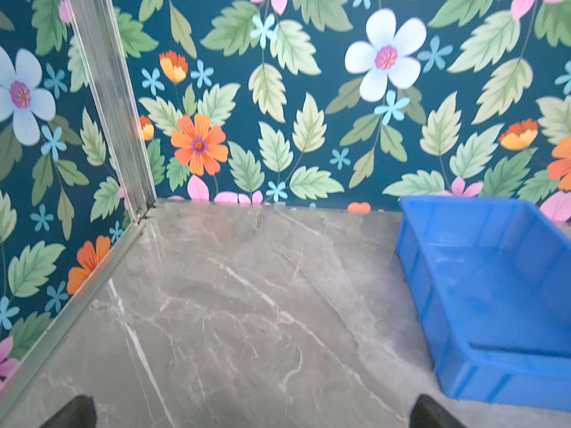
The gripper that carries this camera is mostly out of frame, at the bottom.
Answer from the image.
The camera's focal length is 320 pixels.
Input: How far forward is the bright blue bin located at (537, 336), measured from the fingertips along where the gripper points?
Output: 5.9 in
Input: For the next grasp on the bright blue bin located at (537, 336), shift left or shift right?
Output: right
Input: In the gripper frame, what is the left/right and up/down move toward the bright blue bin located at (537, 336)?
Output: right: 9.9 in; down: 4.7 in
